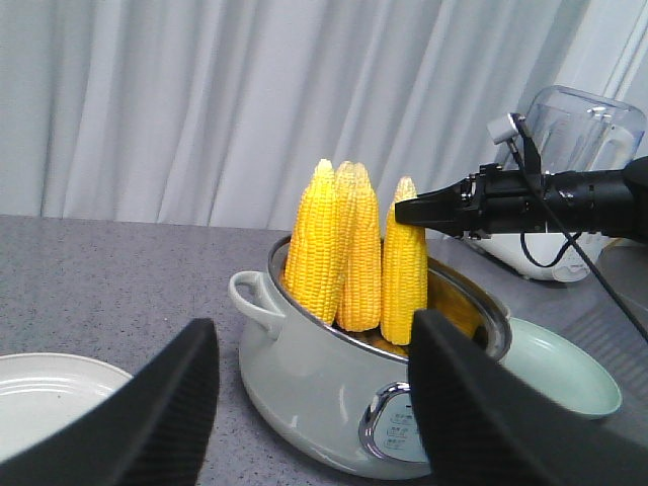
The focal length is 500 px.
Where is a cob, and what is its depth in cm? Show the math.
Position in the image: (403, 250)
Edges: (403, 344), (407, 177)
Size in pixels = sqrt((407 - 403)^2 + (344 - 177)^2) = 167 px
Real size: about 18.2 cm
Distance from the camera = focal length * real size / size in pixels = 500 * 18.2 / 167 = 54.5 cm
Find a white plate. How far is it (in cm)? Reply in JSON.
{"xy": [48, 389], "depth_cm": 41.7}
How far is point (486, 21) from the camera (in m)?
0.87
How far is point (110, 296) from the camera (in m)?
0.57
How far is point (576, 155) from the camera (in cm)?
98.7
